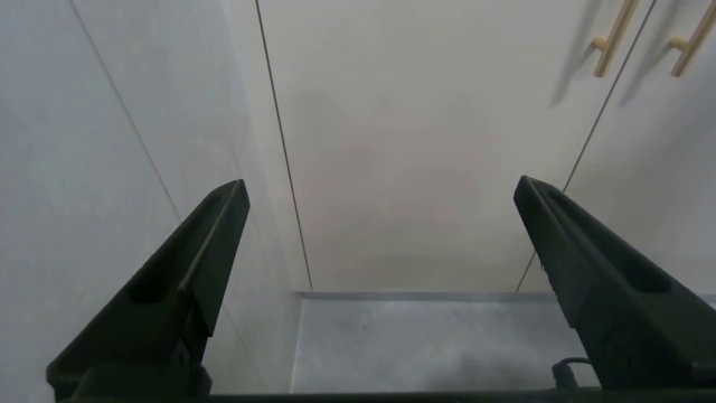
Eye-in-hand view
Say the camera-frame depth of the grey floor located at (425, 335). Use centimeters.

About 70.8 cm.

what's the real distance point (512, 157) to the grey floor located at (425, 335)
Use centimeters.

Approximately 39.5 cm.

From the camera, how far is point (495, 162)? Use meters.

That's 0.495 m.

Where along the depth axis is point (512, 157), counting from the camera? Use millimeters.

The depth is 488 mm.

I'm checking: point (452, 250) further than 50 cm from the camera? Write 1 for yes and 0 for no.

1

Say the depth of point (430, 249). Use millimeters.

Roughly 608 mm.

